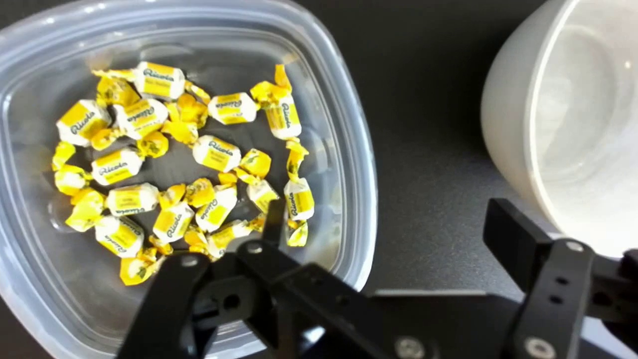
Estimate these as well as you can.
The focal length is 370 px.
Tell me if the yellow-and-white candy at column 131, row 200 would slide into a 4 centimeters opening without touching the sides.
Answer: yes
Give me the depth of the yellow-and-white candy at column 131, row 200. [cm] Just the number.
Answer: 20
